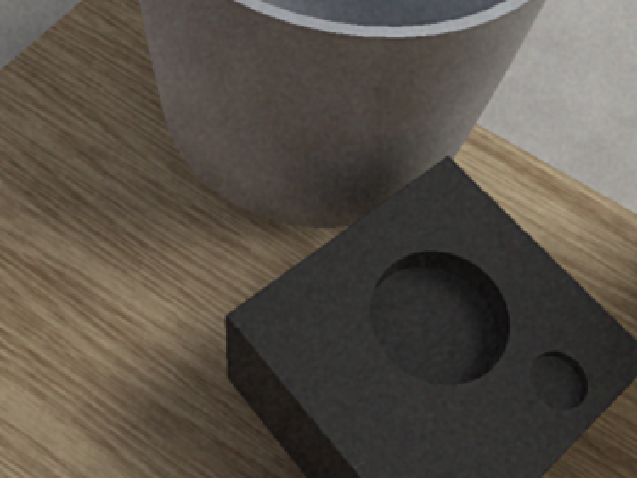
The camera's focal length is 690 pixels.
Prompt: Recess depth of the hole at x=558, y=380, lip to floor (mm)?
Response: approx. 5 mm

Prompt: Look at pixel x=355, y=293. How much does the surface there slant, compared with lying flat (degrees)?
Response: approx. 0°

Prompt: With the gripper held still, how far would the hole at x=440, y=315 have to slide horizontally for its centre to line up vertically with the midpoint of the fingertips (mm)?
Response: approx. 92 mm

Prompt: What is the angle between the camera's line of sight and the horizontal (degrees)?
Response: approx. 62°

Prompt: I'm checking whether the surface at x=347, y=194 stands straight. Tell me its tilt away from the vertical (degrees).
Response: approx. 3°

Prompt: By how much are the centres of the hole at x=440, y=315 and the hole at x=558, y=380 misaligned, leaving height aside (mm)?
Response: approx. 43 mm

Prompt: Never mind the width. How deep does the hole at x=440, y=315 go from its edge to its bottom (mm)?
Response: approx. 13 mm

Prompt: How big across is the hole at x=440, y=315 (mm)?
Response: approx. 47 mm

